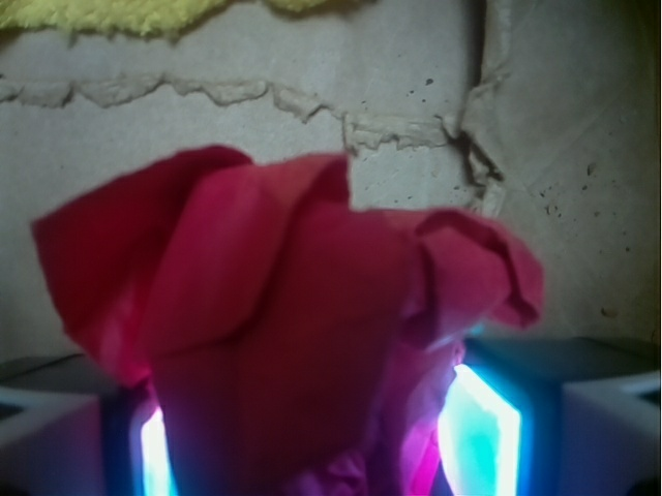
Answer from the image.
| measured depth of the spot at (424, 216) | 2.7 inches |
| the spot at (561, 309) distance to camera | 2.8 inches |
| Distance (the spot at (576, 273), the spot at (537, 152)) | 1.1 inches |
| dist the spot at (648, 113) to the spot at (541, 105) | 1.3 inches |
